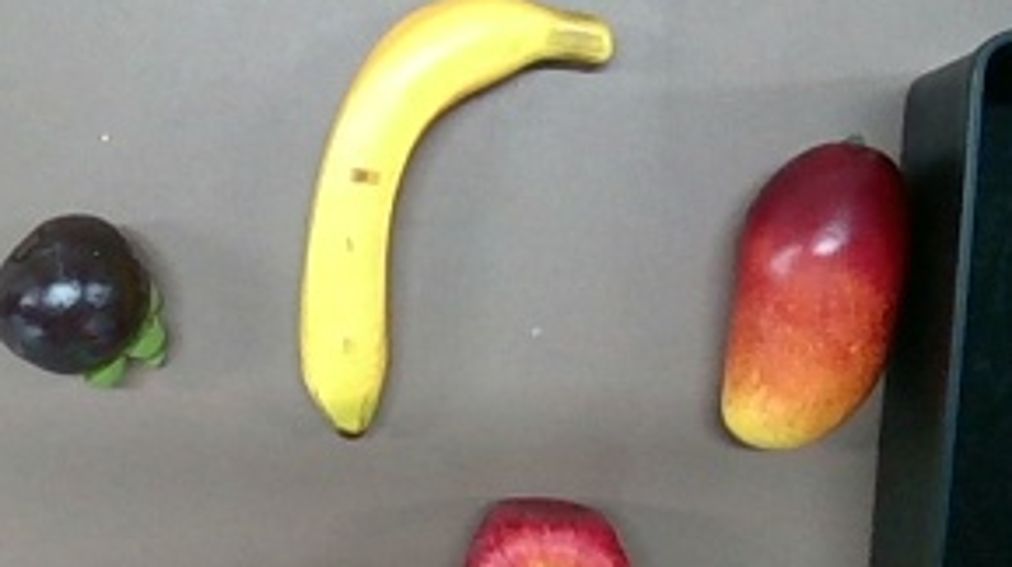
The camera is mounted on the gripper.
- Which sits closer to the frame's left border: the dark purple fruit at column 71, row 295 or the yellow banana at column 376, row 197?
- The dark purple fruit.
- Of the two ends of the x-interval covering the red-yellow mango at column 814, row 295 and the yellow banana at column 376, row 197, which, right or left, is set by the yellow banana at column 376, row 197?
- Left.
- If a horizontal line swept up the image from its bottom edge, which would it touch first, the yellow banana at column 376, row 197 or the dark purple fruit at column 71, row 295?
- The dark purple fruit.
